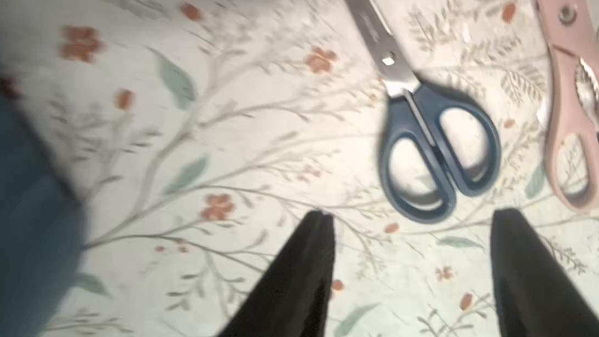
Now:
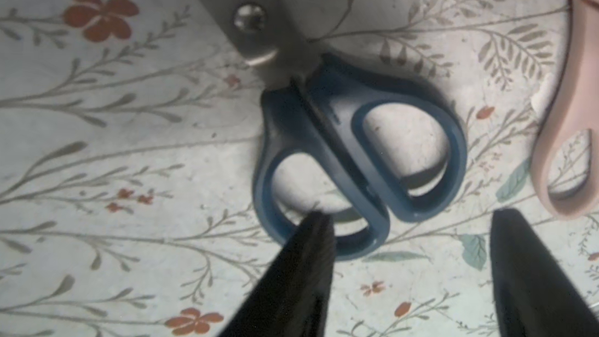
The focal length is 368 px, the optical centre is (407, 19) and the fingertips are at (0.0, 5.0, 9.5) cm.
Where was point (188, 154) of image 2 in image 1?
[344, 143]
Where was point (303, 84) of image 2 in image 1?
[409, 95]
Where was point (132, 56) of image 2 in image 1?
[329, 81]
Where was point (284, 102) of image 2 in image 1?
[400, 107]
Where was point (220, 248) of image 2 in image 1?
[350, 218]
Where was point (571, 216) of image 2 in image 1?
[582, 213]
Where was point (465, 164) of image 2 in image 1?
[500, 162]
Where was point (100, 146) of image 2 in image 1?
[303, 134]
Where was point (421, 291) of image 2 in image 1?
[479, 283]
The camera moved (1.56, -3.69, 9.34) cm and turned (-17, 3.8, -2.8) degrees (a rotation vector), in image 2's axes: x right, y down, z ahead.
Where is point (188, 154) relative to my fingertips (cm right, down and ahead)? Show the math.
Match in image 1: (344, 143)
Lens distortion: small
With the camera's turn undone = (344, 143) rotated by (17, -3.8, 2.8) degrees = (319, 27)
Disparity in x = 319 - 188 = 131 px
Pixels from centre = 319 - 407 = -88 px
Depth = (focal length * move right - pixels from centre * move ahead) / disparity = (368 * 1.56 - (-88) * 9.34) / 131 = (574.08 - (-821.92)) / 131 = 1396 / 131 = 10.7 cm
Right of the camera ≈ -6.4 cm
Down from the camera ≈ 3.7 cm
From the fingertips = (right, down, depth) - fingertips = (-6.4, 3.7, 10.7) - (0.0, 5.0, 9.5) = (-6.4, -1.3, 1.2) cm
Between the fingers? no
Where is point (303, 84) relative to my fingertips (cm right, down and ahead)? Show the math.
Match in image 1: (409, 95)
Lens distortion: small
With the camera's turn undone = (409, 95) rotated by (17, -3.8, 2.8) degrees = (384, -16)
Disparity in y = -16 - 84 = -100 px
Pixels from centre = -16 - 19 = -35 px
Depth = (focal length * move down - pixels from centre * move ahead) / disparity = (368 * (-3.69) - (-35) * 9.34) / (-100) = (-1357.92 - (-326.9)) / (-100) = -1031.02 / (-100) = 10.3 cm
Right of the camera = (x - centre x) * depth / focal length = (303 - 407) * 10.3 / 368 = -2.9 cm
Down from the camera = (y - centre y) * depth / focal length = (84 - 19) * 10.3 / 368 = 1.8 cm
From the fingertips = (right, down, depth) - fingertips = (-2.9, 1.8, 10.3) - (0.0, 5.0, 9.5) = (-2.9, -3.2, 0.8) cm
Between the fingers? no
